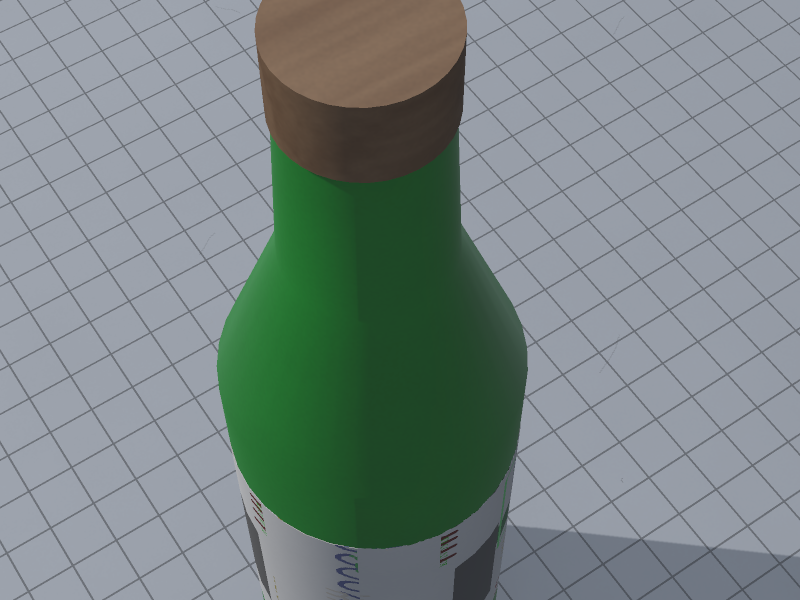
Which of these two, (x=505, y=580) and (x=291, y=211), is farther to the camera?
(x=505, y=580)

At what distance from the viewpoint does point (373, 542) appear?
294mm

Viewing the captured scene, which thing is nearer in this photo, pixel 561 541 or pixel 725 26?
pixel 561 541

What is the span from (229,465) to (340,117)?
24.0cm

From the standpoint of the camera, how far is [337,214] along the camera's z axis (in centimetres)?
22.8

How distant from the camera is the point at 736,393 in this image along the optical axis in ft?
1.461

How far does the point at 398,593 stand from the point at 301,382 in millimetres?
73

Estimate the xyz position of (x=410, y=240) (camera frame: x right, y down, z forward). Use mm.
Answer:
(2, -9, 236)

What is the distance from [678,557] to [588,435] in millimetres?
44

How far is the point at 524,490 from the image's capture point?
42.9 centimetres

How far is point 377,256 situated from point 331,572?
0.317 feet

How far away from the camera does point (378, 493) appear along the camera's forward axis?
276 millimetres

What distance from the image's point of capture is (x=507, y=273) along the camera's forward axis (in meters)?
0.468

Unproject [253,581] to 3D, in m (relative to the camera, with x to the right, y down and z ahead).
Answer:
(-0.040, 0.077, 0.414)

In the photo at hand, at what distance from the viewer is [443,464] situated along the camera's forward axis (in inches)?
10.85

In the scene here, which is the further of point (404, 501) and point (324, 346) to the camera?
point (404, 501)

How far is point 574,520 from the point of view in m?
0.424
